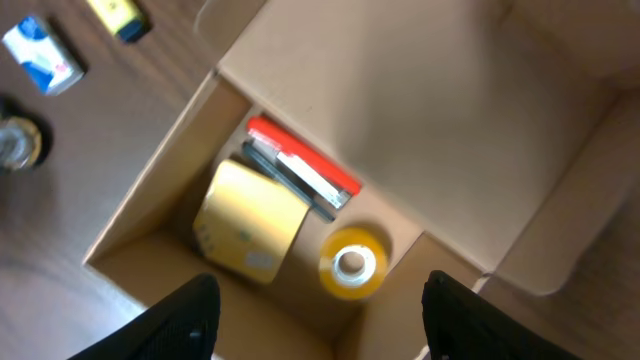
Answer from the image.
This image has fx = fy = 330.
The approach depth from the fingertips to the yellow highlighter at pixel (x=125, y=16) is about 20.5 cm.
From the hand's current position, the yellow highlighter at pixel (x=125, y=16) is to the left.
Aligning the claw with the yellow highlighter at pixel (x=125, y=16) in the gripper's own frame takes 14.9 cm to the left and 8.2 cm up.
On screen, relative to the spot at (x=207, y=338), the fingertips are higher.
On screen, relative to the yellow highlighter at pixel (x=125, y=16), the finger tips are lower.
